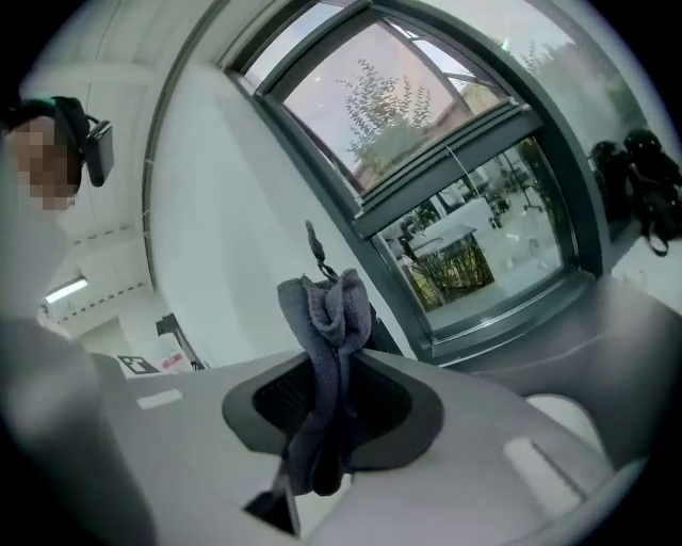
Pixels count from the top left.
Query: Could you figure out which of the spot at column 271, row 286 and the cloth at column 325, row 353 is farther away? Answer in a sentence.
Result: Seen from the camera, of the spot at column 271, row 286 and the cloth at column 325, row 353 the further one is the spot at column 271, row 286.
Query: How far away from the viewer does the spot at column 405, row 210 sit? Answer in a sentence.
Result: The depth of the spot at column 405, row 210 is 45.5cm.
Query: Checking: how far is the spot at column 242, row 218 from my camera right now? Answer in a sentence.
Result: Measured from the camera, the spot at column 242, row 218 is 36.9cm away.
Query: What's the distance from my viewpoint to the spot at column 261, row 145? Answer in a sentence.
Result: The depth of the spot at column 261, row 145 is 39.4cm.
Query: For this image, determine the depth of the spot at column 377, row 243. Answer in a sentence.
Result: The distance between the lens and the spot at column 377, row 243 is 59.9cm.
